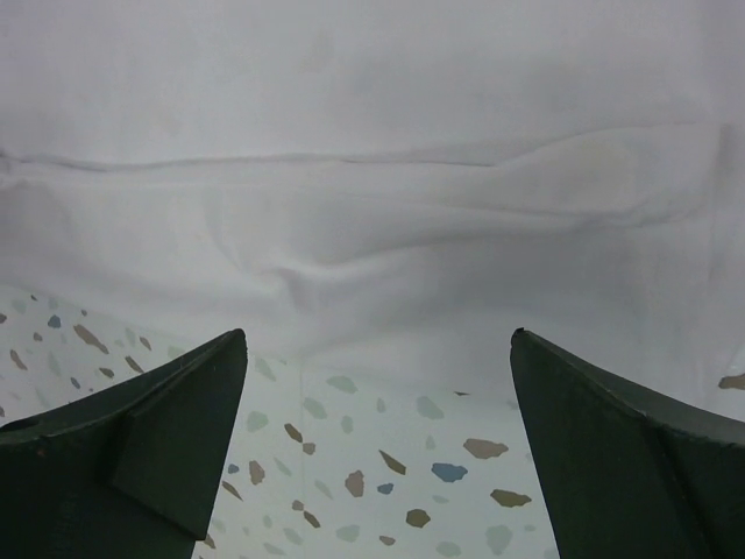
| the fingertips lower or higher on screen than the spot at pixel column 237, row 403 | Higher. |
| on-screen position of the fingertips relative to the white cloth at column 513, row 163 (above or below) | Below. |
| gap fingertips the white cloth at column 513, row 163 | 3.3in. |
